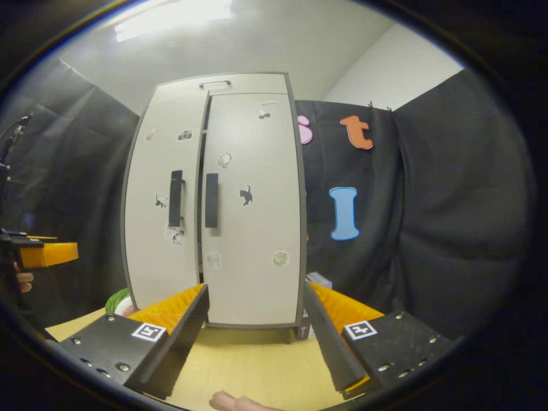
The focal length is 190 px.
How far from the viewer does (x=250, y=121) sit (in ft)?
1.56

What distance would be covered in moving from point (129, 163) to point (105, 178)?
716 millimetres

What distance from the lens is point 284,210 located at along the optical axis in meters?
0.44

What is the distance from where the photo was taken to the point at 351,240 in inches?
37.73

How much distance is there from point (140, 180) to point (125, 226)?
16.1cm

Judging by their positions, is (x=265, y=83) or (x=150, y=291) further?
(x=265, y=83)

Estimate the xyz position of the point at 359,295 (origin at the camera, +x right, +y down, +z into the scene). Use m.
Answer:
(0.571, 0.647, 0.953)

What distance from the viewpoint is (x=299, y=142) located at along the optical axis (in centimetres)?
47.7

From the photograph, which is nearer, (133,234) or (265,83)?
(133,234)

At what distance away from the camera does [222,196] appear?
0.44 metres

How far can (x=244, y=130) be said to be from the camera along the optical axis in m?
0.47

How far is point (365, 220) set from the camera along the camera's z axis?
3.162 ft

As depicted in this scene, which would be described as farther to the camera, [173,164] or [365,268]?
[365,268]

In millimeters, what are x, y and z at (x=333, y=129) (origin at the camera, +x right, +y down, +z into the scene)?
(378, -527, 1004)

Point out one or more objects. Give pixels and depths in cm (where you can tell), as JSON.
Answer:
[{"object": "wooden table", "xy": [254, 365]}, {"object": "shoe cabinet", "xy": [214, 211], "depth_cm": 42.6}]

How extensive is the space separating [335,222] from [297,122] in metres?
0.66

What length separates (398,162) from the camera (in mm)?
971

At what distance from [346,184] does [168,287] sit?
3.238 ft
